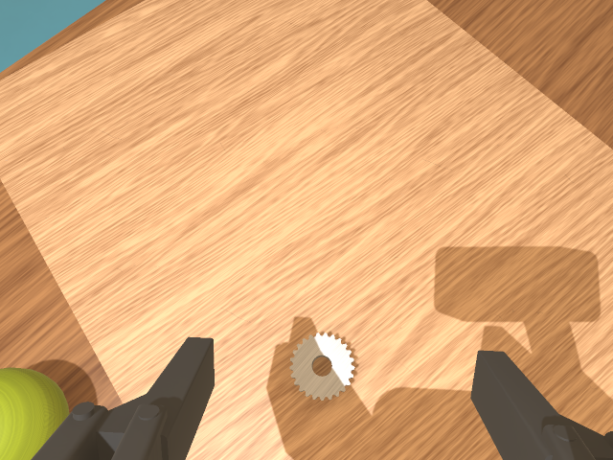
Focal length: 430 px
Give me the range from the camera to the gear seen at column 307, row 359.
(A) 1.049 meters
(B) 0.488 meters
(C) 0.227 meters
(D) 0.105 meters
(C) 0.227 meters
How much more remote from the camera is the point at column 352, row 318 than the ball seen at column 28, row 412?
(A) 0.033 meters
(B) 0.052 meters
(B) 0.052 meters
How far does the camera sit from the point at column 347, row 109?
(A) 0.296 meters
(B) 0.702 meters
(C) 0.193 meters
(D) 0.456 meters
(A) 0.296 meters
quick check: the point at column 34, row 98 or the point at column 419, row 247 closer to cam?
(A) the point at column 419, row 247
(B) the point at column 34, row 98
(A) the point at column 419, row 247
What depth would a depth sensor at the camera report for the point at column 607, row 192?
(A) 0.265 meters
(B) 0.796 meters
(C) 0.459 meters
(A) 0.265 meters
Does the point at column 147, row 69 fall at a range of less than 0.5 meters from the camera?
(A) No
(B) Yes
(B) Yes
Range to the point at column 350, row 234?
(A) 0.464 meters
(B) 0.263 meters
(C) 0.820 meters
(B) 0.263 meters
